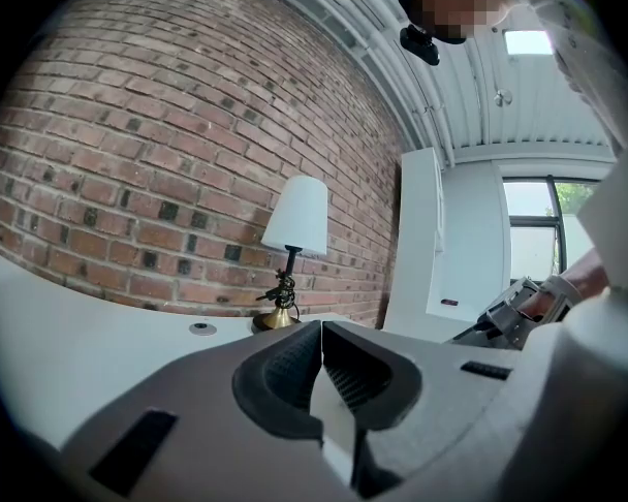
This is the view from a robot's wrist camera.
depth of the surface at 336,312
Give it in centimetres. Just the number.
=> 66.8
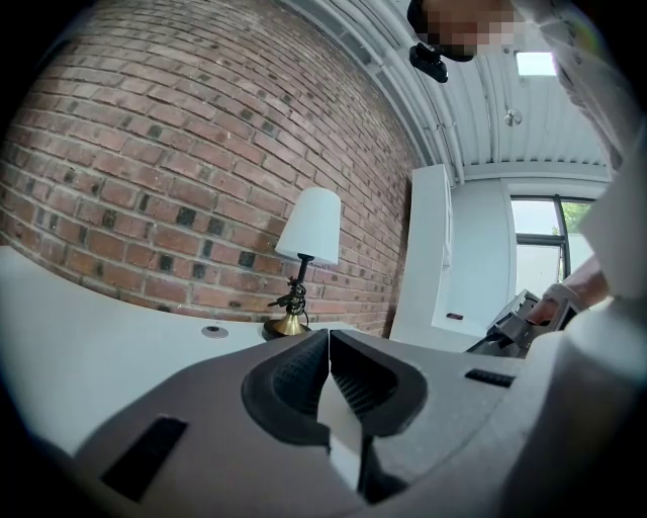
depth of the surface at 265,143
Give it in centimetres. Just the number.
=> 37.5
